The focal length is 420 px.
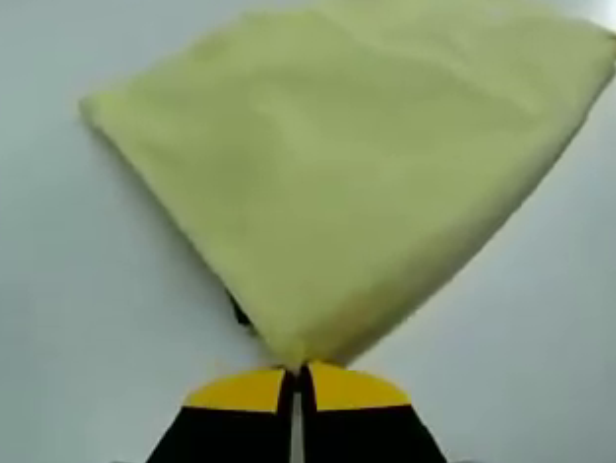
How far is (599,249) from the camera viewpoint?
17.4 cm

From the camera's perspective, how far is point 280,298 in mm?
138

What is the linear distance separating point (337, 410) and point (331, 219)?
0.085 m

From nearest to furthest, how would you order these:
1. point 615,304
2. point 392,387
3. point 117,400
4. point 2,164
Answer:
1. point 392,387
2. point 117,400
3. point 615,304
4. point 2,164

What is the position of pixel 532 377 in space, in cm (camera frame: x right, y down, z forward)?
(8.3, 5.6, 13.4)

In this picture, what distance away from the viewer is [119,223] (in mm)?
174

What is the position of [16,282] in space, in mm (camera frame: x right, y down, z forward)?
(-124, 26, 148)

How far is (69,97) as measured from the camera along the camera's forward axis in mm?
243

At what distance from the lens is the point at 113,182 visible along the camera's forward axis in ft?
0.625

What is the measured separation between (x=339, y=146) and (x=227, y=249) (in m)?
0.077

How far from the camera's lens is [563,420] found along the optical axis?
0.397 feet

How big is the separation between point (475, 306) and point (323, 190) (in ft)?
0.255

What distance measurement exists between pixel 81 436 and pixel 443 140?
0.206 metres

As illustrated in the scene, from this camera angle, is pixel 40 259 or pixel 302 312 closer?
pixel 302 312

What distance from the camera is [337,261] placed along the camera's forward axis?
15.0 cm

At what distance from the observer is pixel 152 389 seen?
5.04 inches

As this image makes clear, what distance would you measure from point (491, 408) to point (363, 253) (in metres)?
0.075

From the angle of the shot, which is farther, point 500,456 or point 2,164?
point 2,164

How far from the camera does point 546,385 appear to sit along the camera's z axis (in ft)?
0.429

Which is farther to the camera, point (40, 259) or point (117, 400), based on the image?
point (40, 259)

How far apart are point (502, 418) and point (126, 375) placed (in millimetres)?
130

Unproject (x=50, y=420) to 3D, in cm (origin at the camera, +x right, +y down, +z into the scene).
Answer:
(-8.7, 6.9, 11.4)

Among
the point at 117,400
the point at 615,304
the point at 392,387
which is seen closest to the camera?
the point at 392,387
